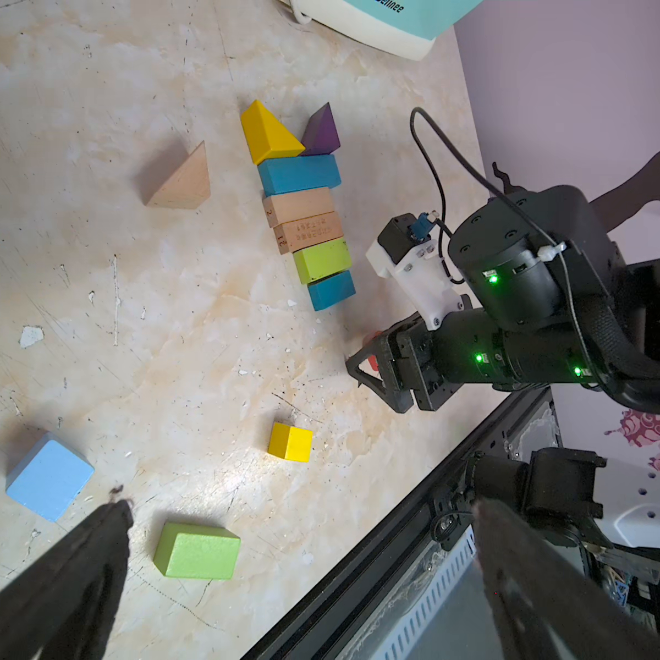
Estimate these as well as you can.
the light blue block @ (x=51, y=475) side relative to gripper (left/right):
left
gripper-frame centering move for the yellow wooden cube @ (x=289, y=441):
4 mm to the left / 131 mm down
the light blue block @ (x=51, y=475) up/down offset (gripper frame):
72 mm down
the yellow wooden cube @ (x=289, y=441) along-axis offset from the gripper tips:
161 mm
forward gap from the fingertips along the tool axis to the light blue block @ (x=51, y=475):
77 mm
